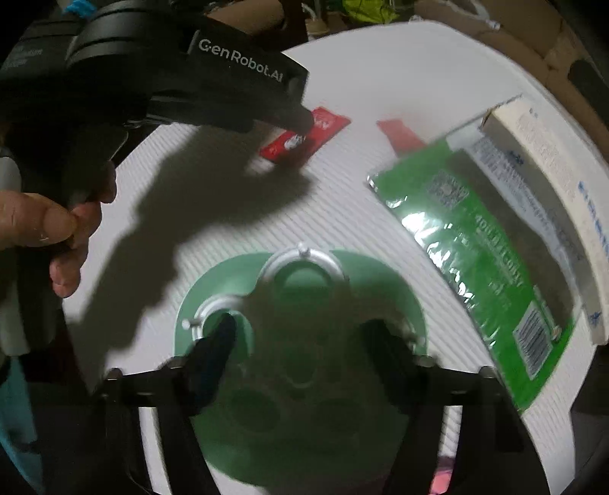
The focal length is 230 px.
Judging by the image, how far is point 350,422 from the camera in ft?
0.297

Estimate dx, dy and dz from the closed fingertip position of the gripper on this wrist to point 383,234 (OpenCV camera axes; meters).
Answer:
(0.048, -0.048, 0.000)

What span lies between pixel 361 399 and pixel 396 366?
0.036m

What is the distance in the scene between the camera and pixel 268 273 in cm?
11.3

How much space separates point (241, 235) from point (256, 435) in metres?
0.117

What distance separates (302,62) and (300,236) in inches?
9.10

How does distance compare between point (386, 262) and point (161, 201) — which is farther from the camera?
point (161, 201)

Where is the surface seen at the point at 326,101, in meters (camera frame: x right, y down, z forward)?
(0.024, -0.136, 0.177)

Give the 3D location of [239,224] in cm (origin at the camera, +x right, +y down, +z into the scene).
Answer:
(-3.8, -1.9, 14.6)

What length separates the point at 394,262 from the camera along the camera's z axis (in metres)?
0.123

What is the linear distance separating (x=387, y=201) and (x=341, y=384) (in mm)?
105

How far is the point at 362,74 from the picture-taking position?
0.188 meters

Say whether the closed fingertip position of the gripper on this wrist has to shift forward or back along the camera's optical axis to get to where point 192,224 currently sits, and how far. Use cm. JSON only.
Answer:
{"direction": "forward", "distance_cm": 2.4}

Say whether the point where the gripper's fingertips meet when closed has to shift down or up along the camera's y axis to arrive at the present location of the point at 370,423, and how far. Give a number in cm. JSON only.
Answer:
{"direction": "down", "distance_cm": 4.7}

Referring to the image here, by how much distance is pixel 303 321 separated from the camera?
105 millimetres

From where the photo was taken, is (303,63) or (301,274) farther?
(303,63)

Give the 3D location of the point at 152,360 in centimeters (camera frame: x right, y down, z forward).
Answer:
(-10.1, 7.3, 12.6)

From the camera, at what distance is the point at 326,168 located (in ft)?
0.494

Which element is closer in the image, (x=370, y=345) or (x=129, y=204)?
(x=370, y=345)

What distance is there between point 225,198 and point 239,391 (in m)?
0.123

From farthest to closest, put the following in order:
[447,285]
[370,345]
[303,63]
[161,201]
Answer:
1. [303,63]
2. [161,201]
3. [447,285]
4. [370,345]

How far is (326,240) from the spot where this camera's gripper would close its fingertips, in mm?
47

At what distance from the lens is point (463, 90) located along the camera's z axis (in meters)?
0.166

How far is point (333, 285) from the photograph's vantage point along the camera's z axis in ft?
0.353

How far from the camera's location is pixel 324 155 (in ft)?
0.506

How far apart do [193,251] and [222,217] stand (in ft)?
0.099

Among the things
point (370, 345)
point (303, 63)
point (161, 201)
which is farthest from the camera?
point (303, 63)
